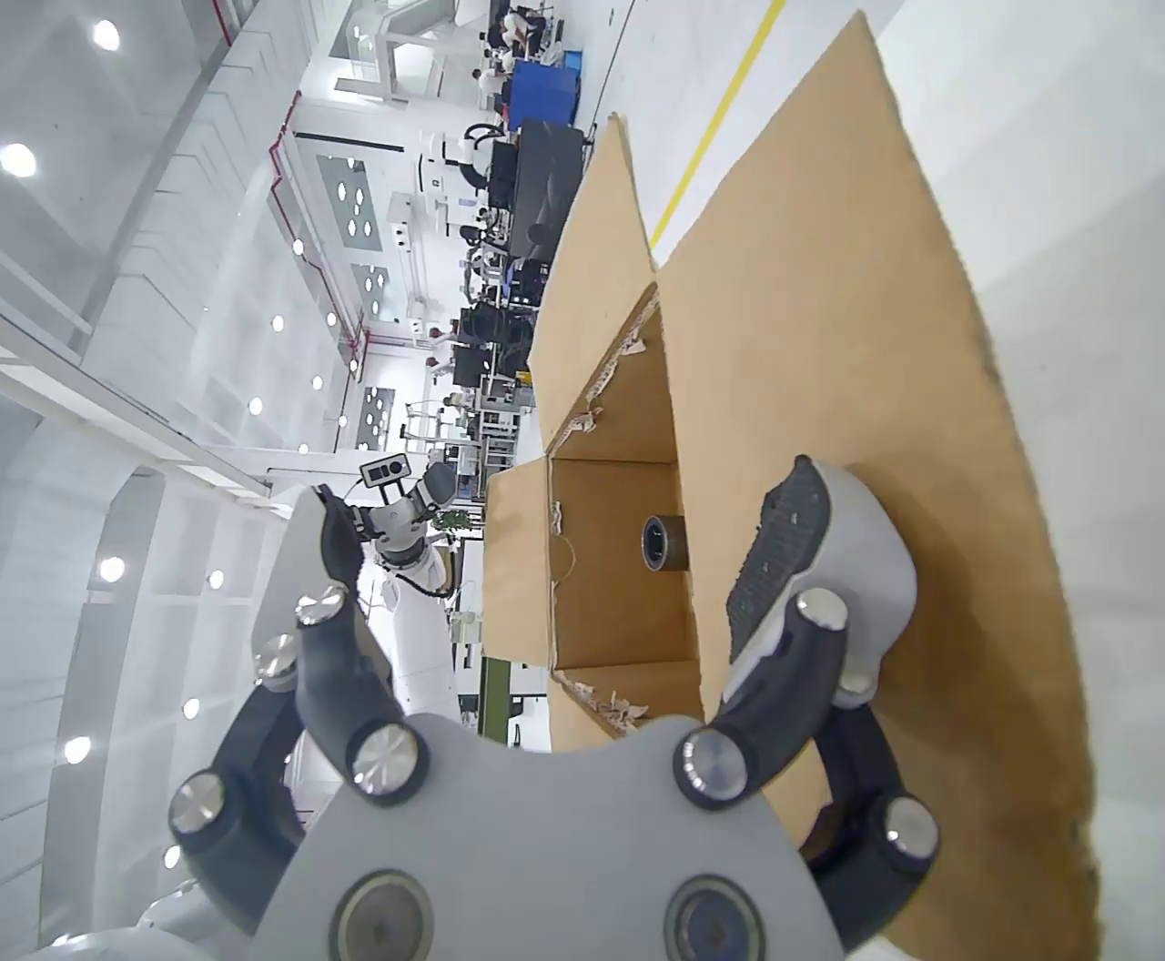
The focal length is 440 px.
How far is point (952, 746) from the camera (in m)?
0.085
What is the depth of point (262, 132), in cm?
443.0
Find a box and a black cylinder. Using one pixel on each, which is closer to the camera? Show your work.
Box: at (815, 318), depth: about 11.9 cm
Black cylinder: at (665, 535), depth: about 41.6 cm
Comparison: 11.9 < 41.6
Closer to the camera: box
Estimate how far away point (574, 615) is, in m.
0.479
